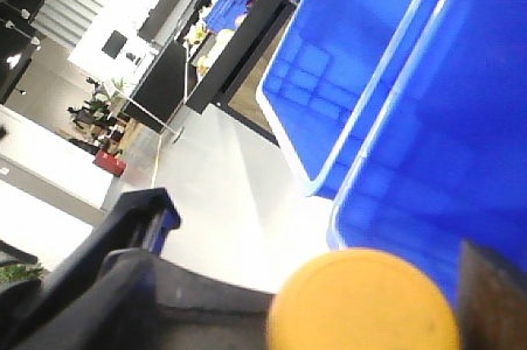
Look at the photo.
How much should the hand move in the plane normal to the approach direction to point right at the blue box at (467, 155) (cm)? 12.6 right; 9.6 down
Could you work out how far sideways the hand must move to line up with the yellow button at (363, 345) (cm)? 1.0 right
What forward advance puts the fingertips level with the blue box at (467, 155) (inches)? 12.1
